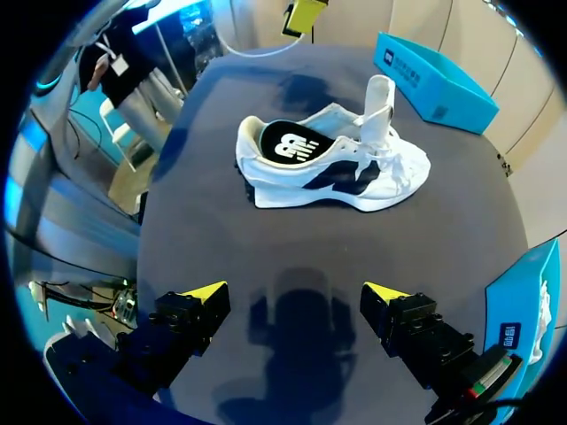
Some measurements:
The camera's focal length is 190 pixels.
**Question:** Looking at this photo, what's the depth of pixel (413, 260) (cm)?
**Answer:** 23.2

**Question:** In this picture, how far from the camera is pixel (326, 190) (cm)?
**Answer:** 24.1

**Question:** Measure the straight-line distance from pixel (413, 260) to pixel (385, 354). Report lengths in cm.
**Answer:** 14.4

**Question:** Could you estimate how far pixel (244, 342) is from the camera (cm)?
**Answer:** 20.4

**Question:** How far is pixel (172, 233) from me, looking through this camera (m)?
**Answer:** 0.264

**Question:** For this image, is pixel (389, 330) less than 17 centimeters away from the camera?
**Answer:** yes

